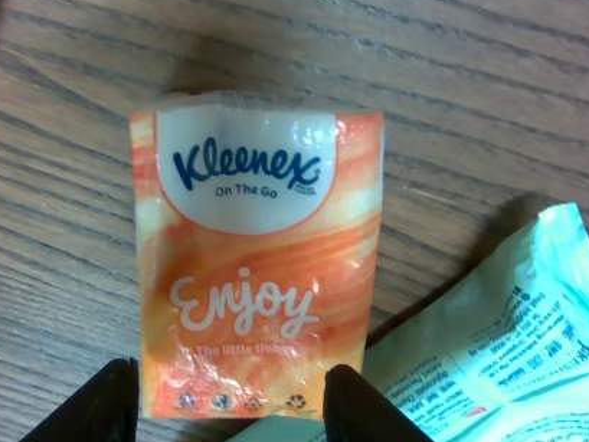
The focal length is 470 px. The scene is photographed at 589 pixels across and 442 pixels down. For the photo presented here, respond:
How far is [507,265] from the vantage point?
118mm

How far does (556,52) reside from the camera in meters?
0.122

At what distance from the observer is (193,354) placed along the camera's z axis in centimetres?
8.9

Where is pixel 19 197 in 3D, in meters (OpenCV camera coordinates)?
(-0.073, -0.006, 0.115)

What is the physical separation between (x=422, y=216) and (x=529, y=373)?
4.4cm

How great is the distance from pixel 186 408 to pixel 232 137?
54 millimetres

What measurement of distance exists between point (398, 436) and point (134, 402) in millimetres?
52

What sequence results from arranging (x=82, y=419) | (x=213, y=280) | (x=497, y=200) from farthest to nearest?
(x=497, y=200)
(x=213, y=280)
(x=82, y=419)

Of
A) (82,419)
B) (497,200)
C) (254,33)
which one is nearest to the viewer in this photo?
(82,419)

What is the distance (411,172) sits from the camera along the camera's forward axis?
0.414 ft

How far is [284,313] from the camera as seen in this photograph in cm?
9.2

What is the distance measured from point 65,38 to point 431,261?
0.111m

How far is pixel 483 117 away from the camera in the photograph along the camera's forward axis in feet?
0.407

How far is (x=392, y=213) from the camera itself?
0.129 meters

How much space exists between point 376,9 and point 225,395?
0.094 metres

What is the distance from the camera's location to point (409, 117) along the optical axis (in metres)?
0.122

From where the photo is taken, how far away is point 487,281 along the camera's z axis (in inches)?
4.94

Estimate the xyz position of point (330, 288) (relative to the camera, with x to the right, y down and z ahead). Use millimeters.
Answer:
(7, 13, 94)

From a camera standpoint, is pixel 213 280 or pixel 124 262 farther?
pixel 124 262

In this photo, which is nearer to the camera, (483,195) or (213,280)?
(213,280)

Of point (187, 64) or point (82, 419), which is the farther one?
point (187, 64)

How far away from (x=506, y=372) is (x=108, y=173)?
106 mm

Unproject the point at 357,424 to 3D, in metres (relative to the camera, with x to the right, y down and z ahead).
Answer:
(0.010, 0.031, 0.074)
